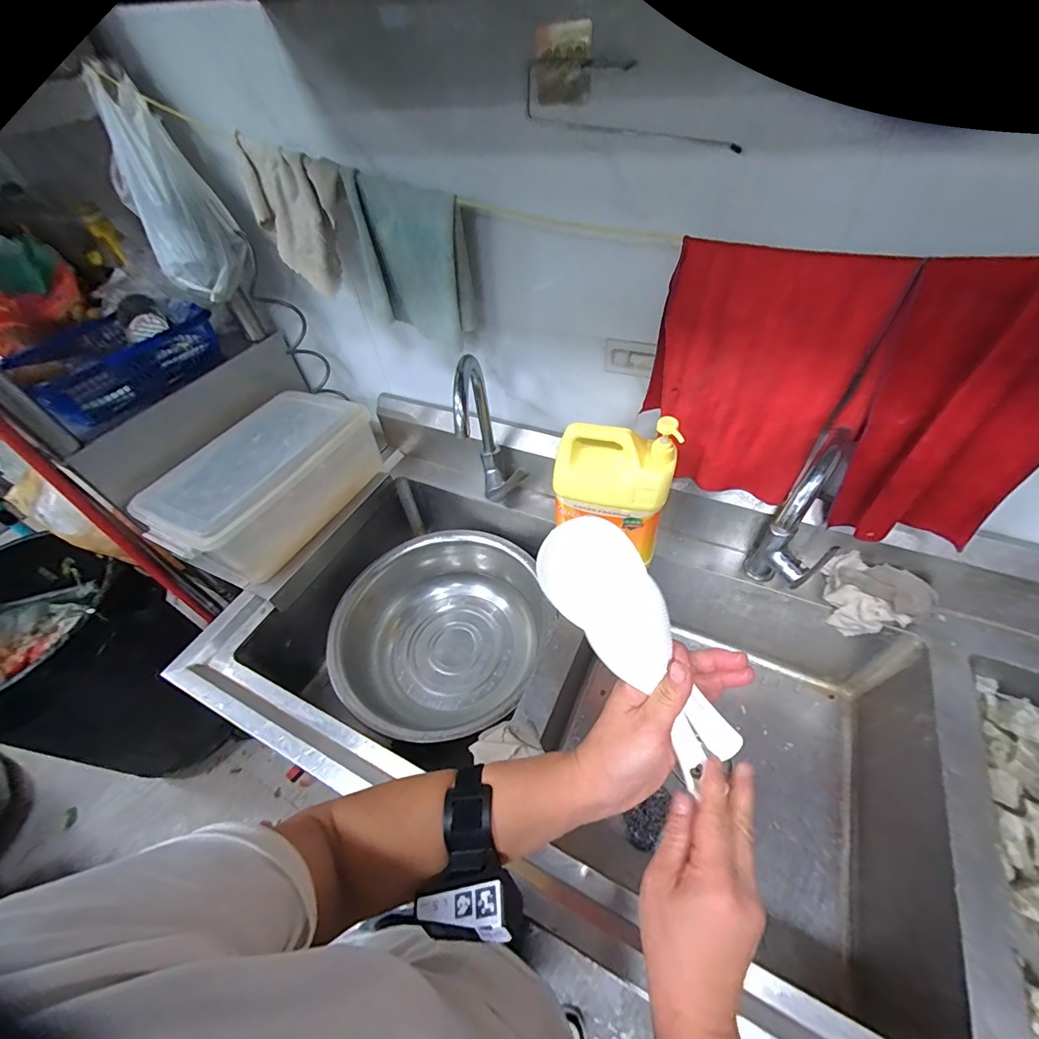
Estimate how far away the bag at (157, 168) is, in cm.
73.9
